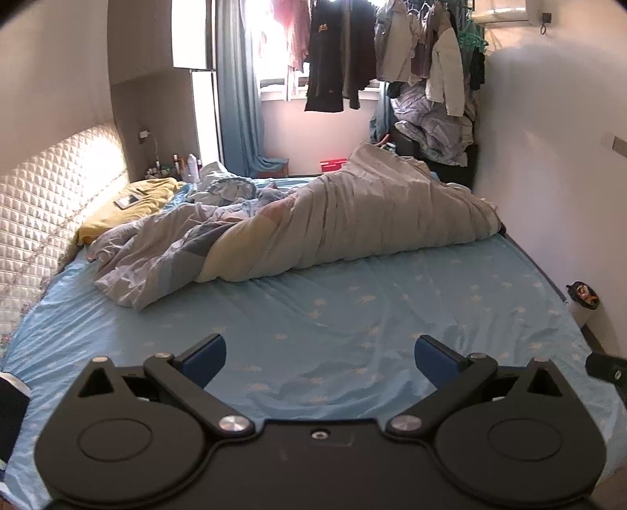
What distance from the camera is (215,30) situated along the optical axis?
173.3 centimetres

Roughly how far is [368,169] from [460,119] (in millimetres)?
1603

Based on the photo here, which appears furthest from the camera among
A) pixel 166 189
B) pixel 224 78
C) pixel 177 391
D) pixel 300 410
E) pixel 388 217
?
pixel 224 78

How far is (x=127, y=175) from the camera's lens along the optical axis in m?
1.466

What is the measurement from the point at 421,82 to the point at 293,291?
208.0 cm

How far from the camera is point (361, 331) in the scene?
670 millimetres

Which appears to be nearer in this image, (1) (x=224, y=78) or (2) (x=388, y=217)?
(2) (x=388, y=217)

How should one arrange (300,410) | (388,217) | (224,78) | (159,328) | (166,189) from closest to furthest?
(300,410), (159,328), (388,217), (166,189), (224,78)

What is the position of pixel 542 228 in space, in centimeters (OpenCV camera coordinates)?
(155.9, -29.1, 159.4)

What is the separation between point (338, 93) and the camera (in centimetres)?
161.8

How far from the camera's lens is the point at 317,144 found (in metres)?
2.697

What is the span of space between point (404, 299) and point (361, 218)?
10.28 inches

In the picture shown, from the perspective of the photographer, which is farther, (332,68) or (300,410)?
(332,68)

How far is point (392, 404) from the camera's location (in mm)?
509

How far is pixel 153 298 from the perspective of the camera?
695 mm

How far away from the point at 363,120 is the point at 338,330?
8.371ft

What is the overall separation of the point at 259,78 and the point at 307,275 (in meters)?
2.300

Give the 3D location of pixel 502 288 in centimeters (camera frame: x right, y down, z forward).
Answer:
(56.5, 6.0, 77.9)

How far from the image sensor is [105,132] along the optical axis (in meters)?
1.172

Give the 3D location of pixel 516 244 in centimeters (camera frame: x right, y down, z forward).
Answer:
(153.9, -19.7, 191.7)

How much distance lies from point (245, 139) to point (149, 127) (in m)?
0.976

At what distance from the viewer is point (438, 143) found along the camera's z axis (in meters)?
2.061

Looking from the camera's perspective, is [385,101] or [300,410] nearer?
[300,410]
